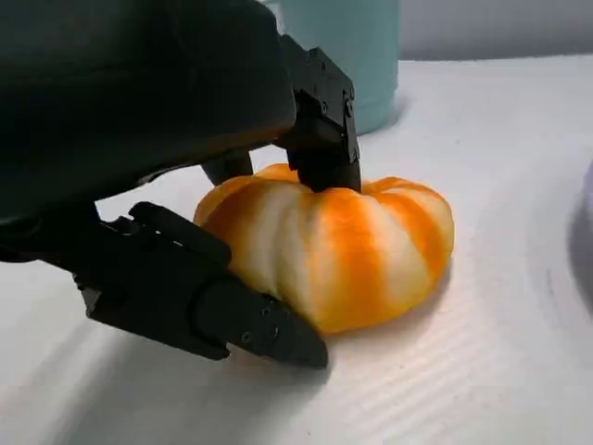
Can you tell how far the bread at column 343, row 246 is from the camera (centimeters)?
11.4 cm.
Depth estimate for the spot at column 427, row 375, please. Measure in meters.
0.122 m.
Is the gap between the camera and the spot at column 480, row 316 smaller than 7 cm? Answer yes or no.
No.
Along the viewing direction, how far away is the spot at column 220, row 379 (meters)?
0.138 m.
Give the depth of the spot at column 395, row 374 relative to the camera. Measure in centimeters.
12.5 cm.
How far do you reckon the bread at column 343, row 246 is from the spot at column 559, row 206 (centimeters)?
12.1 cm.
